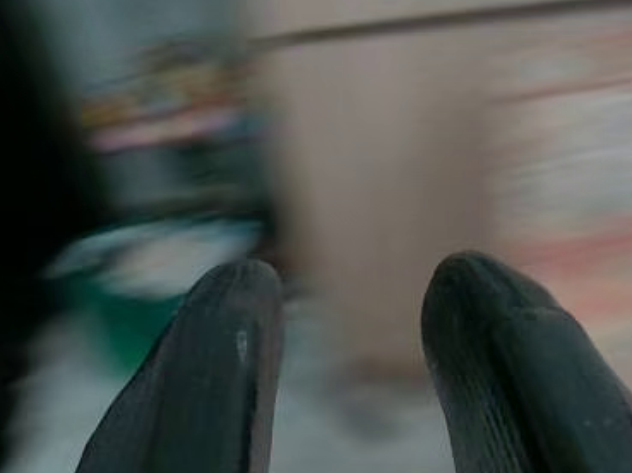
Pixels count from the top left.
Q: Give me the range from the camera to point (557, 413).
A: Maybe 63 millimetres.
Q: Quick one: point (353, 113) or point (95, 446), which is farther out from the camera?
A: Point (353, 113), it's more distant.
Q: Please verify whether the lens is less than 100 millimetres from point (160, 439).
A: yes
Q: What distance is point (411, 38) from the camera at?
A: Depth: 893 millimetres.
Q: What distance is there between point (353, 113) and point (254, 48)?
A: Estimated: 162 millimetres.
